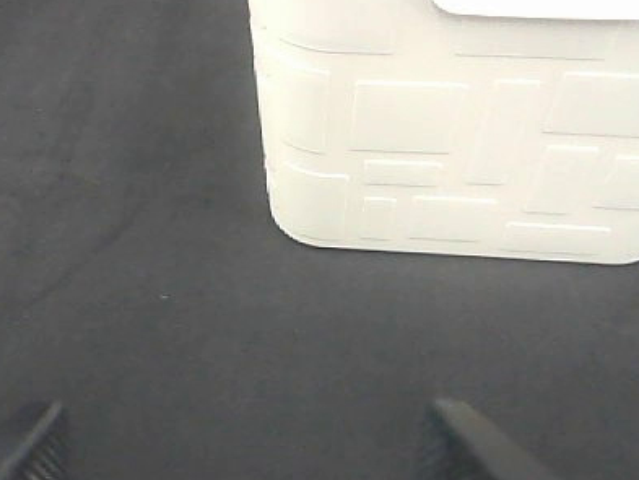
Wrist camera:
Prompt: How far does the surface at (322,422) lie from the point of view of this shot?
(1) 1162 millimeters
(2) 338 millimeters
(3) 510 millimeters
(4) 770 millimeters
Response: (2)

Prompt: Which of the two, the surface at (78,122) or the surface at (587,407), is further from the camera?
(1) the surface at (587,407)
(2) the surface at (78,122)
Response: (2)

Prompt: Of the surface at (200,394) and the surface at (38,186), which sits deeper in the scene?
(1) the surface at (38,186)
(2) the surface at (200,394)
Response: (1)

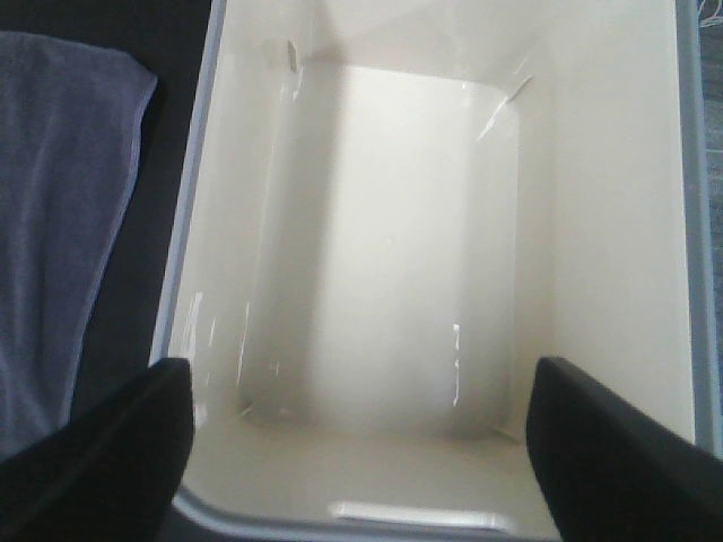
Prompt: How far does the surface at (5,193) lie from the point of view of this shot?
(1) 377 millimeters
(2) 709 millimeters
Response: (1)

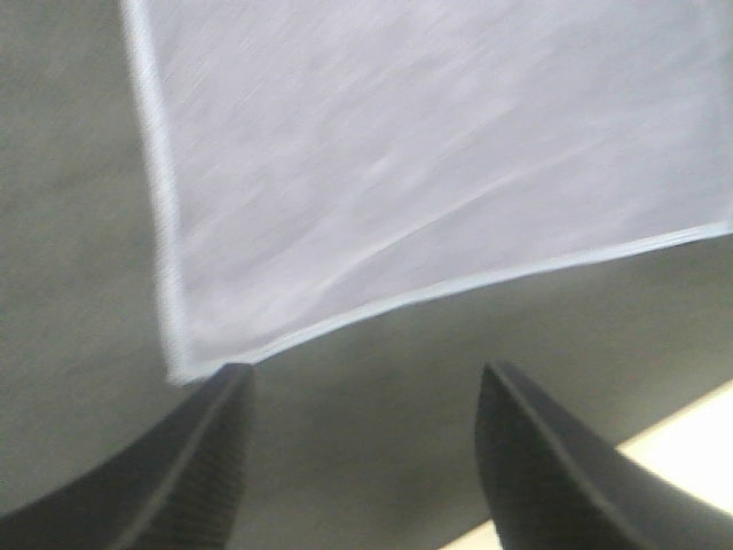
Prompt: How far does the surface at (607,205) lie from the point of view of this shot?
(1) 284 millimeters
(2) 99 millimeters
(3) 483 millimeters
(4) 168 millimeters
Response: (1)

